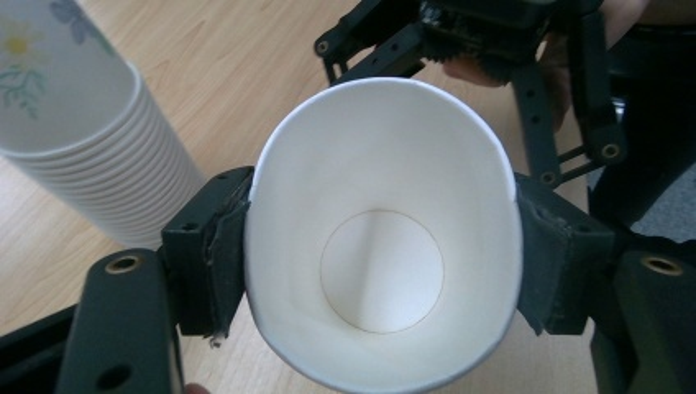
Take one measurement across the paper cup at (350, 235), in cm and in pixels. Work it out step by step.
Actual size ~ 7.0 cm
Edges: (245, 235), (521, 235)
Size in the image = 521 - 245 = 276 px
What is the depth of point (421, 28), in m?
0.153
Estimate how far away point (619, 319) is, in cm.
6.7
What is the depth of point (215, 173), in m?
0.271
